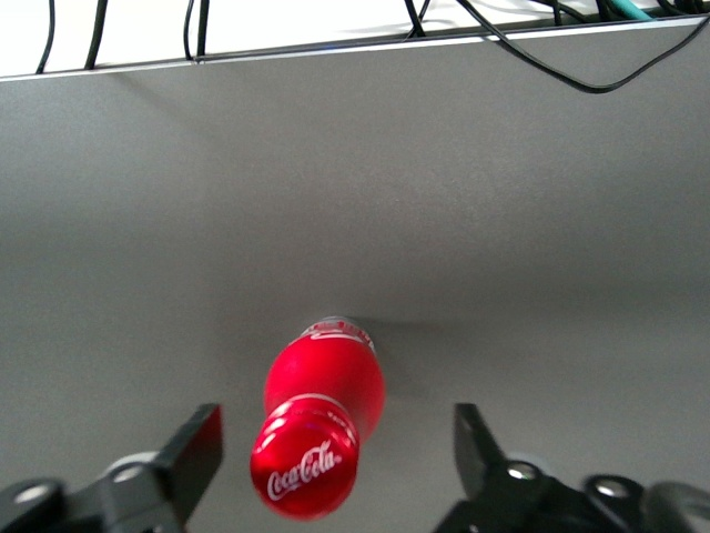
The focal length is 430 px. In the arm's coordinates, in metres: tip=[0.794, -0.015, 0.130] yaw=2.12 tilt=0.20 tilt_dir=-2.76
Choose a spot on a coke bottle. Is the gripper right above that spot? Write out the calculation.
Coke bottle: at (318, 429)
Spot straight below the gripper: (333, 414)
Gap right in the image: about -0.001 m
Gap up in the image: about 0.009 m (measured parallel to the ground, though from here the point appears below the landing spot)
Image right, in the arm's axes = (cos(yaw), sin(yaw)) = (cos(2.12), sin(2.12)) = (-0.522, 0.853)
Image up, in the arm's axes = (-sin(yaw), cos(yaw)) = (-0.853, -0.522)
Move = gap right * image right + gap up * image up = -0.001 * (-0.522, 0.853) + 0.009 * (-0.853, -0.522) = (-0.007, -0.006) m
Target = tip + move = (0.794, -0.015) + (-0.007, -0.006) = (0.787, -0.021) m
Distance to move = sqrt((-0.007)^2 + (-0.006)^2) = 0.009 m
Lined up (within 0.02 m)? 0.009 < 0.02, so yes
